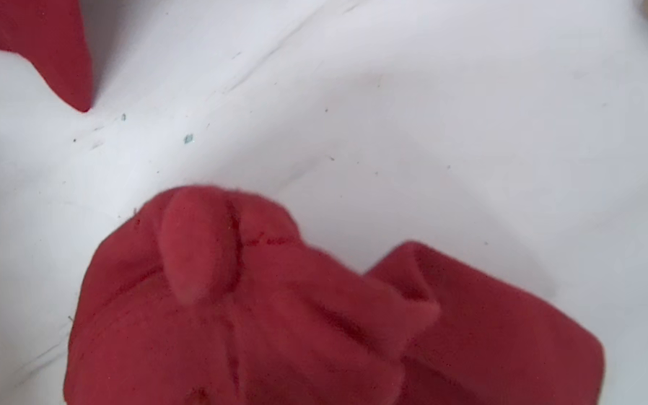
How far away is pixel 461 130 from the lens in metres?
0.185

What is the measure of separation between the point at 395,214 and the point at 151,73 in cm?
12.5

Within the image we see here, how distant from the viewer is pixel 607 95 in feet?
0.580

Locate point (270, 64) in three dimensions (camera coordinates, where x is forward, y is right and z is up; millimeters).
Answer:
(202, -24, 56)

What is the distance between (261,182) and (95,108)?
91mm

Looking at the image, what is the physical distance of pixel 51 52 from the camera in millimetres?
187

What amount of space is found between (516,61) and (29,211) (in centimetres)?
22.1

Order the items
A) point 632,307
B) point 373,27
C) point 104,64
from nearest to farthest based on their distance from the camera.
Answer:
point 632,307 → point 373,27 → point 104,64

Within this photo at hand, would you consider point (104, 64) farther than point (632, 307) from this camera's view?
Yes

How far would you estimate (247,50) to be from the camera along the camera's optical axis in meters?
0.205

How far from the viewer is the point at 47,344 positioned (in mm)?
212

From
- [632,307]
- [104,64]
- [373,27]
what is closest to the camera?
[632,307]

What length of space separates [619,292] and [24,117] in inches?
10.22

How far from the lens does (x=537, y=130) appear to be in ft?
0.592

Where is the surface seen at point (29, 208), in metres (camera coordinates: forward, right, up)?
(0.221, -0.141, -0.002)

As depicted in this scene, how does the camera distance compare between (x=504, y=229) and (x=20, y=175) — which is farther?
(x=20, y=175)

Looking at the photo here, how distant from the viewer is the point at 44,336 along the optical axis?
21.3 cm

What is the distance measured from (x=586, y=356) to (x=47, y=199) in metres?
0.222

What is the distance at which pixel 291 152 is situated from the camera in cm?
19.8

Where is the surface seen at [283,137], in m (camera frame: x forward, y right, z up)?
(0.199, -0.018, 0.026)

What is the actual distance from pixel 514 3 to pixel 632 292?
0.337ft

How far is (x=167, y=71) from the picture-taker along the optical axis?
8.35 inches

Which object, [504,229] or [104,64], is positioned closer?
[504,229]
